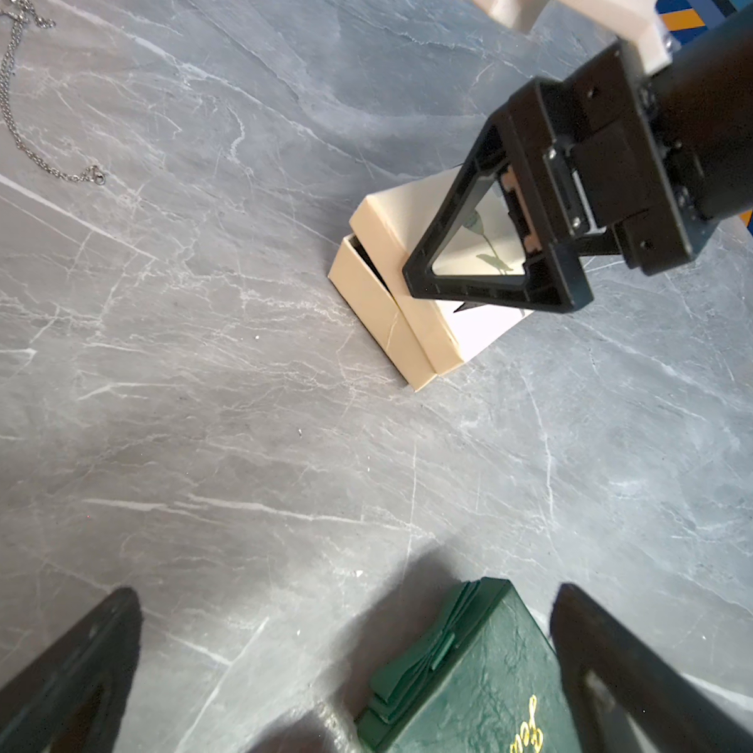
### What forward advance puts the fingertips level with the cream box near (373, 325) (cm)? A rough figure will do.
Approximately 16 centimeters.

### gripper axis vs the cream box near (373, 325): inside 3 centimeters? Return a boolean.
True

